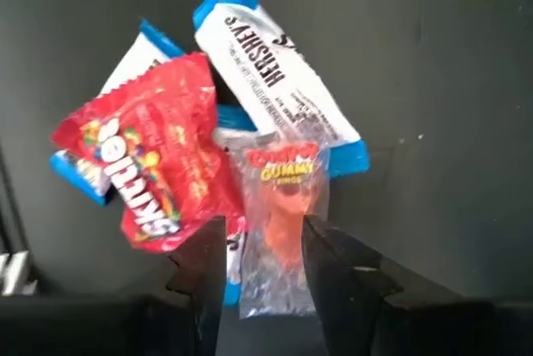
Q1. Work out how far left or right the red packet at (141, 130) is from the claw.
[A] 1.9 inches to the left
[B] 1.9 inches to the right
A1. [A]

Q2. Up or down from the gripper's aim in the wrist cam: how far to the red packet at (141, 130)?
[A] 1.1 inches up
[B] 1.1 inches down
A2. [A]

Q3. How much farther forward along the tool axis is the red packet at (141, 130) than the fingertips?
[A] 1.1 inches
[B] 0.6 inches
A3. [A]

